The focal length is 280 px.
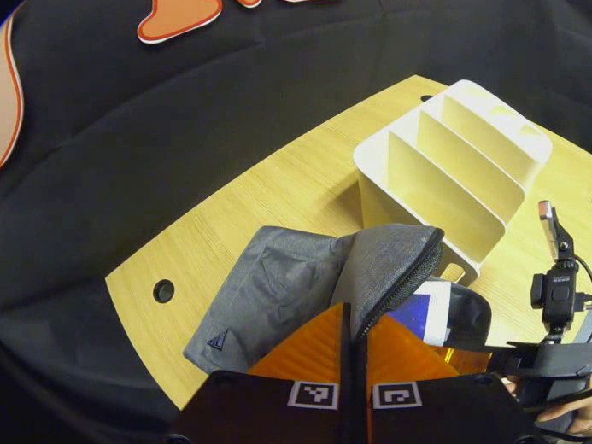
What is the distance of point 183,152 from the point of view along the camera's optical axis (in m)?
0.468

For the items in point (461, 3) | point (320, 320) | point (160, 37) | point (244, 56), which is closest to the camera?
point (320, 320)

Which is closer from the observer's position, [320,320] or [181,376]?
[320,320]

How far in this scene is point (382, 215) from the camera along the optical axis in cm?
39.8

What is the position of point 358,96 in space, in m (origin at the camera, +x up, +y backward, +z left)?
(0.406, -0.684, -0.166)

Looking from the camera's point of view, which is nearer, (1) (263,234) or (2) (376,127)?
(1) (263,234)

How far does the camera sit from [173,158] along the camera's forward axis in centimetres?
46.3

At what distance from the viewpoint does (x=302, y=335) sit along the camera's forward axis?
10.5 cm

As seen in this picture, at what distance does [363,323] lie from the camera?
108 mm

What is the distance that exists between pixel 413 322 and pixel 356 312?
0.079m

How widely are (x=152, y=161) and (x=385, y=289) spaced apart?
0.466 m

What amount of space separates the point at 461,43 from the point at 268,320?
1127 mm

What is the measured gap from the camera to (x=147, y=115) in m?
0.358

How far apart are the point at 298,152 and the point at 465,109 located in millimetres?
397

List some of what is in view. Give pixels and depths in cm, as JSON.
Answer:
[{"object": "cream bookshelf", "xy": [460, 160], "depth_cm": 40.0}, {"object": "blue-and-white book", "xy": [430, 314], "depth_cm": 16.4}, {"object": "desk", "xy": [229, 229], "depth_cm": 55.4}, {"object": "schoolbag", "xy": [280, 289], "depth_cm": 43.0}]

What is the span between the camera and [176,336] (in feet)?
1.455

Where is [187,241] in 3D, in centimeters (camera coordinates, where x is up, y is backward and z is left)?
(-5.0, -56.0, 23.6)

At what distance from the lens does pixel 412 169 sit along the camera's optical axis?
0.406 metres
